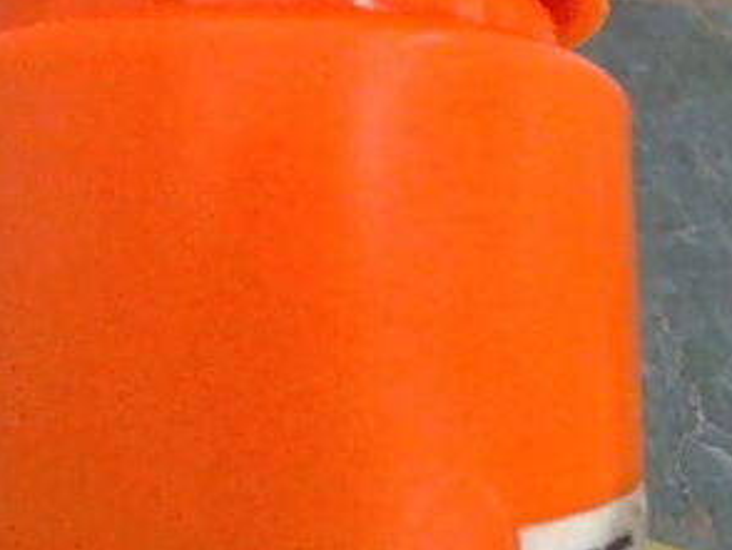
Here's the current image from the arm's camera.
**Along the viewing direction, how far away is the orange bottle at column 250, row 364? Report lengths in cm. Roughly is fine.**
5 centimetres

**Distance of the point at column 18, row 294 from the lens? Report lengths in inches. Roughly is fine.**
2 inches

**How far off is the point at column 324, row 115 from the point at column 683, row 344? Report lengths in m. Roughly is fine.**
0.36 metres

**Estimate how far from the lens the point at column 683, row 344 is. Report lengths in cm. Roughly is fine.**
39 centimetres

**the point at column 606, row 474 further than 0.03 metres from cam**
Yes

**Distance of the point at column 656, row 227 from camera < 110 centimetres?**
Yes

